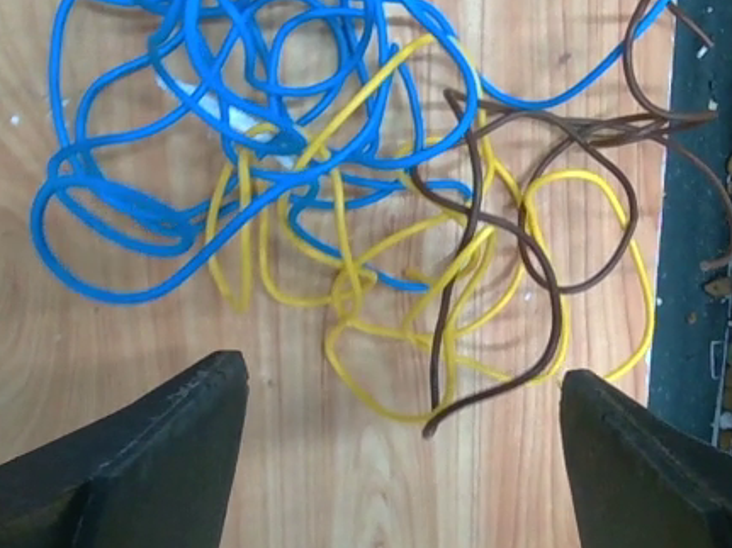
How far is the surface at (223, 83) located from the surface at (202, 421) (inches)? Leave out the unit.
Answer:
2.9
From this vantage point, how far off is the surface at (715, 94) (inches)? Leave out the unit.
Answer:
7.8
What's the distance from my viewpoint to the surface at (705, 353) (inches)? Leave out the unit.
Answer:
8.6
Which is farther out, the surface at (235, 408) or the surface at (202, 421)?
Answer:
surface at (235, 408)
